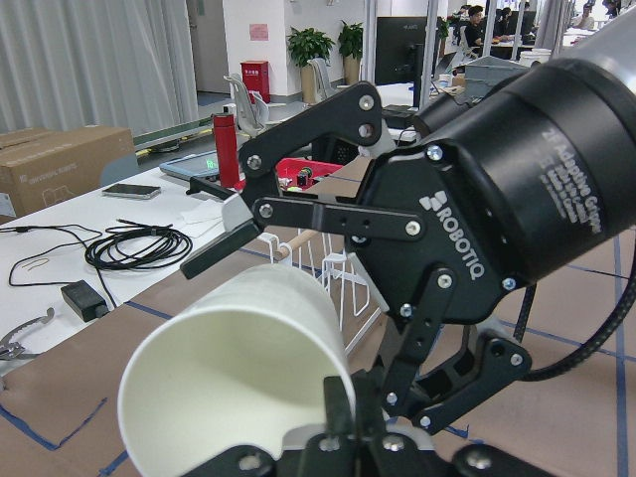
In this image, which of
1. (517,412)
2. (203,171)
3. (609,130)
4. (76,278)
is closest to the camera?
(609,130)

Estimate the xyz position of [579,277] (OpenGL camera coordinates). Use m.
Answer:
(0.468, -0.067, -0.830)

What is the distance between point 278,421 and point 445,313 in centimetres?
8.6

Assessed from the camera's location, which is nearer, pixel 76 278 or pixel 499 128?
pixel 499 128

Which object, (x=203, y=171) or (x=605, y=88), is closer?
(x=605, y=88)

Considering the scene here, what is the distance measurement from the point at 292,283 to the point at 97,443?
1.513ft

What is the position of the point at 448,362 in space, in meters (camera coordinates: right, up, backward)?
(0.059, -0.056, -0.211)

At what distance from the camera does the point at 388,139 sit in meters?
0.181

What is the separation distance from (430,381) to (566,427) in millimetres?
434

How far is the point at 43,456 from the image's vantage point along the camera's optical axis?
0.503 metres

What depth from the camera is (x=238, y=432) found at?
0.191m

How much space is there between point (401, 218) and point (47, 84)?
3.951 m

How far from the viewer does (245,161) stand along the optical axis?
0.581ft

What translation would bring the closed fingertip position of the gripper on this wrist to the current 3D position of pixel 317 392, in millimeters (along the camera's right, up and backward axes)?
(-14, -11, -48)

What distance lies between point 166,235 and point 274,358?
98.5 cm

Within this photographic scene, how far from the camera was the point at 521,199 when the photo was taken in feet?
0.528

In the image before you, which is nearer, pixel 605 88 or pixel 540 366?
pixel 605 88

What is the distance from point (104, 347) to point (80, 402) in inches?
4.16

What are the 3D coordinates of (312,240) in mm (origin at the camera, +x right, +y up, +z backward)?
(-16, -1, -933)

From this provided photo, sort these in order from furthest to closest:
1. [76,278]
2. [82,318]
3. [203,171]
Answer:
[203,171] → [76,278] → [82,318]

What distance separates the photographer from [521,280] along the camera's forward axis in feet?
0.603

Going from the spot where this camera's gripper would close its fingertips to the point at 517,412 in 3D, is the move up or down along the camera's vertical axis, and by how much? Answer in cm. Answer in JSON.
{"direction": "down", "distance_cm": 15.2}

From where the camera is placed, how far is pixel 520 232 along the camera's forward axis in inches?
6.43

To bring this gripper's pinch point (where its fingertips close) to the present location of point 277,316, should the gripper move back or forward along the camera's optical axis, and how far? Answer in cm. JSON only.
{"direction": "back", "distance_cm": 1.9}

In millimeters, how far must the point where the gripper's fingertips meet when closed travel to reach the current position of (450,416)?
62

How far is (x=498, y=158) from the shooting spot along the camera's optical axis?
163mm

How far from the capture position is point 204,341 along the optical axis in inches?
8.07
